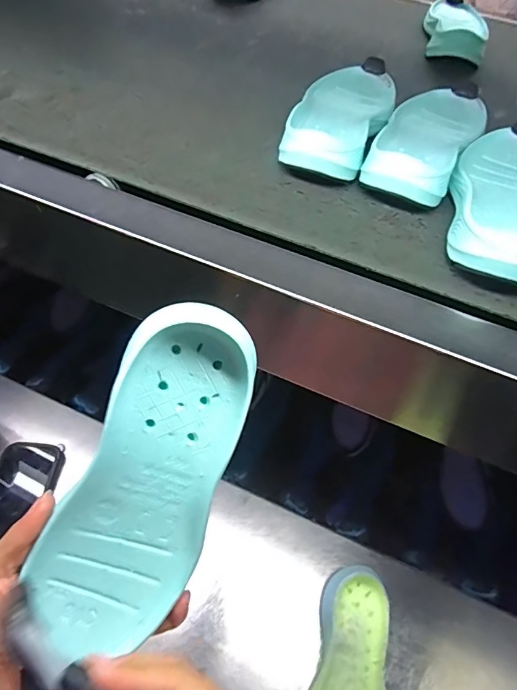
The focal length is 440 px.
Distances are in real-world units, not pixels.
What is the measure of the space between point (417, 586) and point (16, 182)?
0.648m

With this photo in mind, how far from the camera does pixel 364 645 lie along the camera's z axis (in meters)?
0.511

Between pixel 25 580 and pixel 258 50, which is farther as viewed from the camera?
pixel 258 50

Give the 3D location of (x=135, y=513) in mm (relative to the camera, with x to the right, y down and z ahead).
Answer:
(-71, 97, 255)

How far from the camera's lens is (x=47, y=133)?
39.4 cm

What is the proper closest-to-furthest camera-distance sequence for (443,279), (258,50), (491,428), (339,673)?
(443,279), (339,673), (258,50), (491,428)

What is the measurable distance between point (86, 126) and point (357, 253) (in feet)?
0.904

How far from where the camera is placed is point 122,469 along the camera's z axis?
247mm

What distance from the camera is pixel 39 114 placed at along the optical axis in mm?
414

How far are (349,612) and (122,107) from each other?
605 millimetres

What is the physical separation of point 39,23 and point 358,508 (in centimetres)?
81.9

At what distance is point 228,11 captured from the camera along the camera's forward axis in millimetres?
636

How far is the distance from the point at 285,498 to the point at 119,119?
1.762 feet

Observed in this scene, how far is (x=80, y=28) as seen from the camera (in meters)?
0.572

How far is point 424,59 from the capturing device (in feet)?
1.930

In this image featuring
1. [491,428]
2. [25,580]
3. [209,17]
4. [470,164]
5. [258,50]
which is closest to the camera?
[25,580]

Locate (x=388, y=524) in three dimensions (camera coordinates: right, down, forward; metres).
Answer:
(0.210, 0.289, 0.700)

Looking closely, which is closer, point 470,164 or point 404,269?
point 404,269

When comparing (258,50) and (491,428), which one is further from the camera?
(491,428)

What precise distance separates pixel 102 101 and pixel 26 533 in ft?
1.278

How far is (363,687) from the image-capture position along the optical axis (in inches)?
18.87

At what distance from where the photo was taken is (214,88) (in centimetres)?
47.9

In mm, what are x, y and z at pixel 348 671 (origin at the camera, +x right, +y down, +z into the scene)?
(102, 367, 490)
